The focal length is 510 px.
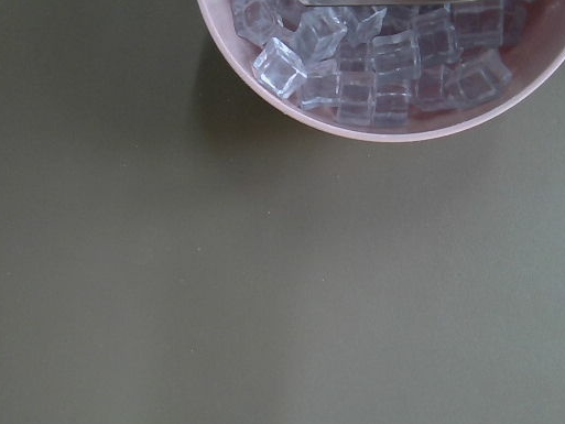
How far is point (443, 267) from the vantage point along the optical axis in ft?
1.081

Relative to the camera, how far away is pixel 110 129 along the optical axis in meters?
0.346

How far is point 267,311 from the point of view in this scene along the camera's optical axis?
0.338m

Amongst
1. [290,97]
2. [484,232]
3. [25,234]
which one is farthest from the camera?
[25,234]

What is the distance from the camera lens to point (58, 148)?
0.348 metres

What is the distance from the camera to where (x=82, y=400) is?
347 mm

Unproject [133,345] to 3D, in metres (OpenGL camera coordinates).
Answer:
(-0.101, -0.090, -0.344)

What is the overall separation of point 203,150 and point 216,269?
0.264ft

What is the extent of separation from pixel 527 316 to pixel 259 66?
8.92 inches

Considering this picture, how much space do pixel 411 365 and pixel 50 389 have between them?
245mm

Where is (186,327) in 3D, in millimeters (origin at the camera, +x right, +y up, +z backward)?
(-64, -78, -342)

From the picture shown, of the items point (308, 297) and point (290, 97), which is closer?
point (290, 97)

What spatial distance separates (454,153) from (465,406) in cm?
16.2

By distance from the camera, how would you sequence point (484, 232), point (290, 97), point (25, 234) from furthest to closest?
point (25, 234) > point (484, 232) > point (290, 97)

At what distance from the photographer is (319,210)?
0.335m

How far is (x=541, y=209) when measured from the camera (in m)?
0.325

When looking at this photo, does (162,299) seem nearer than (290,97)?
No

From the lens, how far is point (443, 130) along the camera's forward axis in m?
0.241

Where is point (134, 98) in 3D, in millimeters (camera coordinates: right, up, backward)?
(-101, 77, -345)

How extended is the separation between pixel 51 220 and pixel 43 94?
3.47 inches

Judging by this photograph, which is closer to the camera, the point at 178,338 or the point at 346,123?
the point at 346,123

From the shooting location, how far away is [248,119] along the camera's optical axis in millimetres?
339

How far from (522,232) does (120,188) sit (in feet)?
0.868
